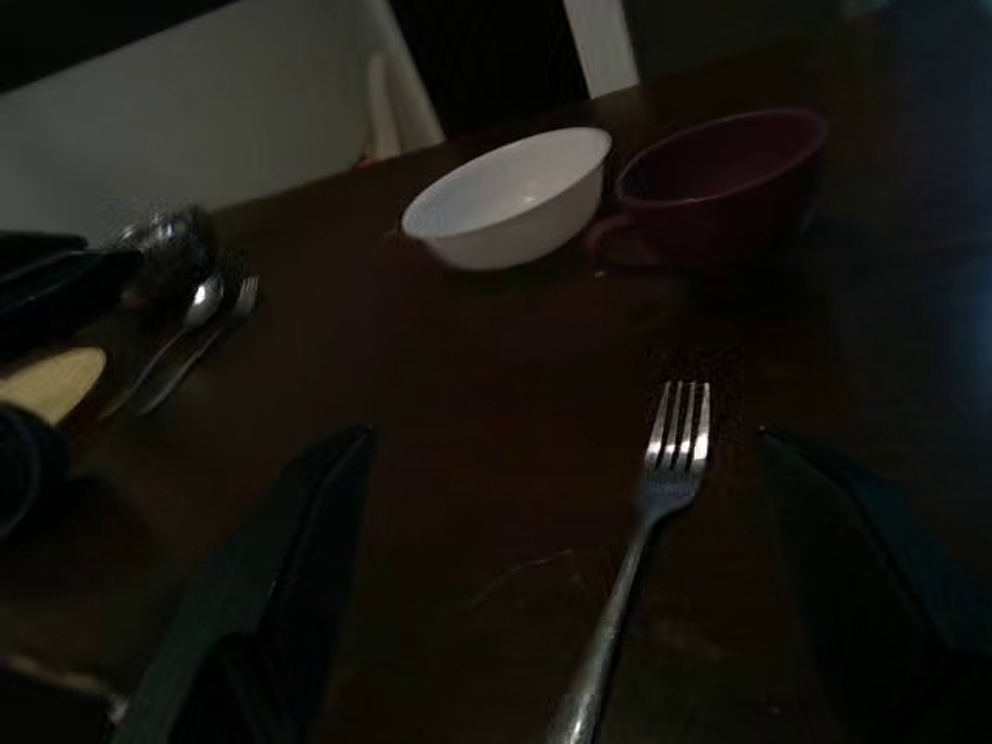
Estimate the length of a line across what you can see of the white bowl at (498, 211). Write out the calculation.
Real span ≈ 12.1 cm
Edge pixels: (425, 243), (601, 167)
Span in pixels = √((601 − 425)² + (243 − 167)²) = 192 px
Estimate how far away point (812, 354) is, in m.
0.254
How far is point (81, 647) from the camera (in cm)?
28.3
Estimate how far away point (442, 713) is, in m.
0.192
